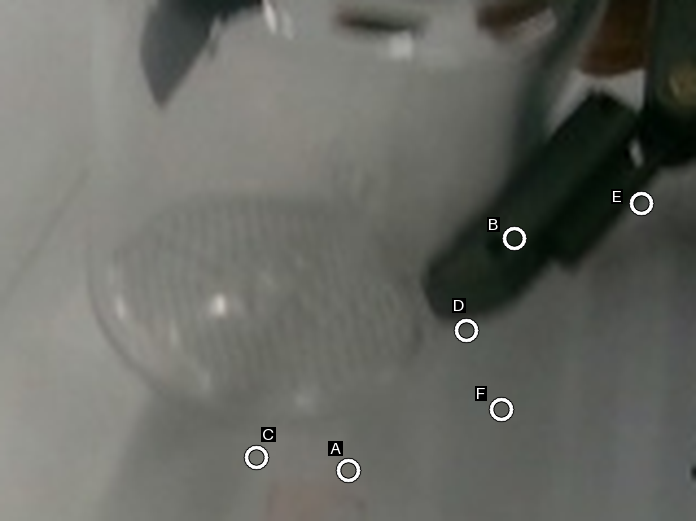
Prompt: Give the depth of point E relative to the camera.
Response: Roughly 13.2 in.

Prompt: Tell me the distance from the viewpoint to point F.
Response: Roughly 10.4 in.

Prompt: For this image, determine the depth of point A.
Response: Roughly 9.5 in.

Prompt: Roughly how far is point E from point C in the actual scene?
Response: Roughly 6.6 in.

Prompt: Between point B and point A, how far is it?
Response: Roughly 4.2 in.

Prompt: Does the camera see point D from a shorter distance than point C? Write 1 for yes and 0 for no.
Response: 0

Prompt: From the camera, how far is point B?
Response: Roughly 6.0 in.

